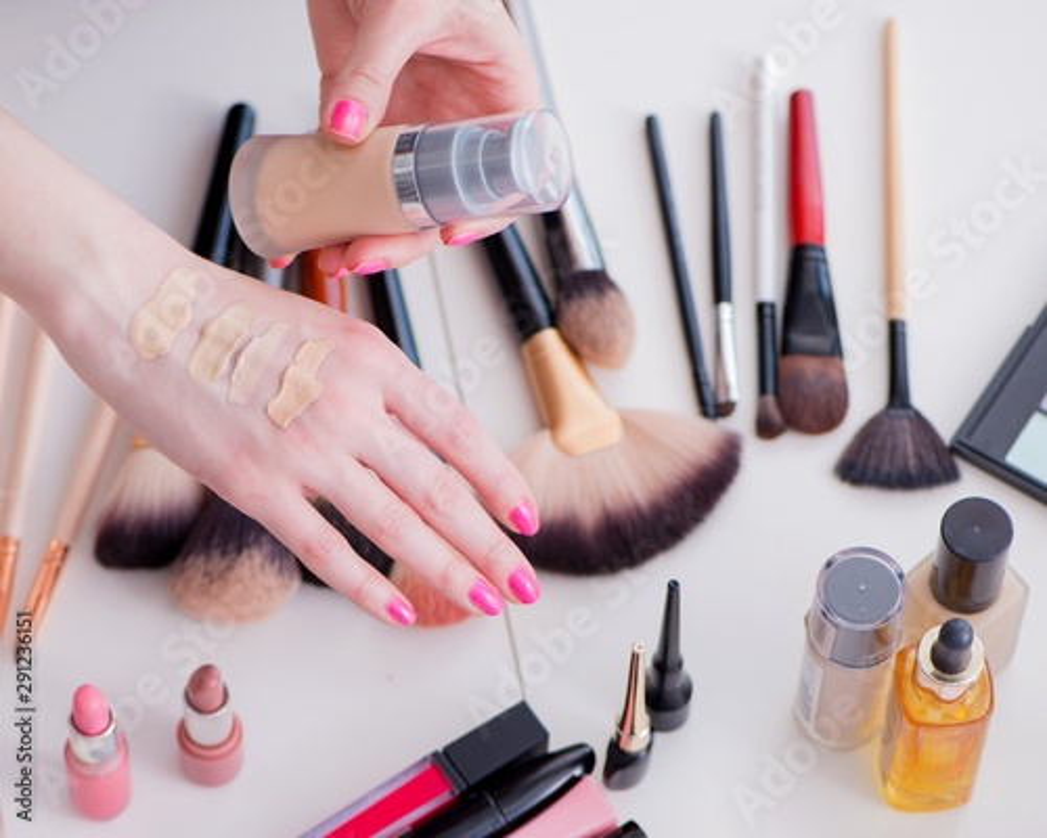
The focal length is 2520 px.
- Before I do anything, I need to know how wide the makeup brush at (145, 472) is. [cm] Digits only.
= 3.3
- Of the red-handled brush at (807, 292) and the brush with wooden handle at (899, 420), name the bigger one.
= brush with wooden handle
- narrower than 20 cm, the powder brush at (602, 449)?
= Yes
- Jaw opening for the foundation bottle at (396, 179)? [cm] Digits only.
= 3.5
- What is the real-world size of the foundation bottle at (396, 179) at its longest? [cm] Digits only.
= 11.7
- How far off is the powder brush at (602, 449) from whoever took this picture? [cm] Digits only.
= 96.1
